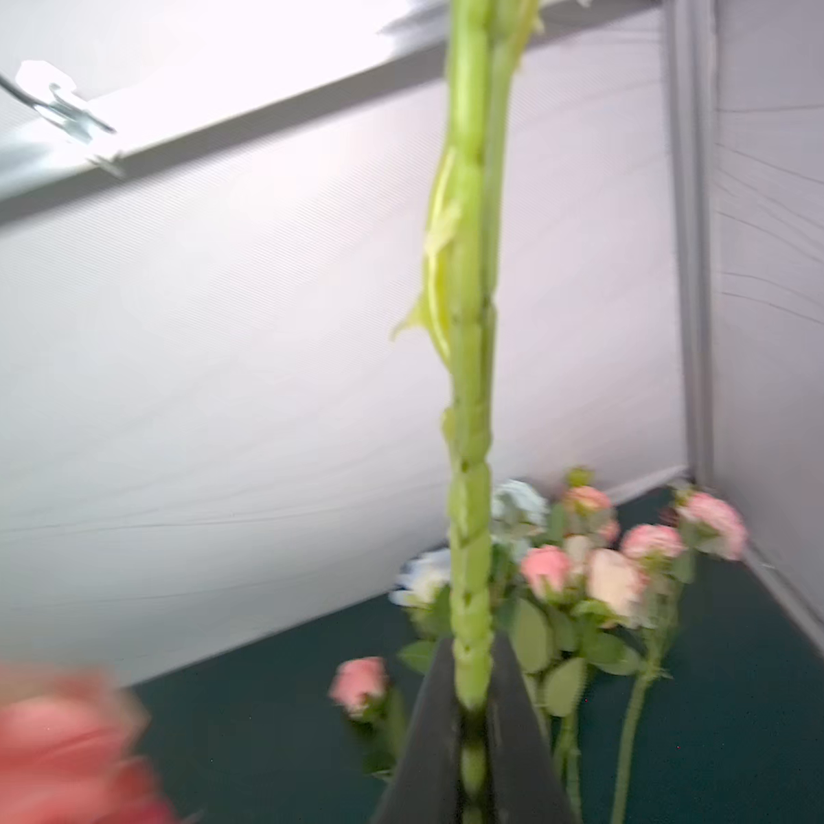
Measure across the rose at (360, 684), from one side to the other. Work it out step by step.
True size ≈ 5.5 cm
Edges: (343, 663), (375, 701)
Apparent size = √((375 - 343)² + (701 - 663)²) = 50 px
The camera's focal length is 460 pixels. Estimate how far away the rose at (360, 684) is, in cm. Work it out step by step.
Distance from the camera = focal length × true size / apparent size = 460 × 5.5 / 50 = 50.6 cm
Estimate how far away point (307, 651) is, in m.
0.61
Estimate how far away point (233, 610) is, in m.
0.63
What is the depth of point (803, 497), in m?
0.49
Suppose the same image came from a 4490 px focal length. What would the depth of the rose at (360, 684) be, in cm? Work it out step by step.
Distance from the camera = focal length × true size / apparent size = 4490 × 5.5 / 50 = 493.9 cm
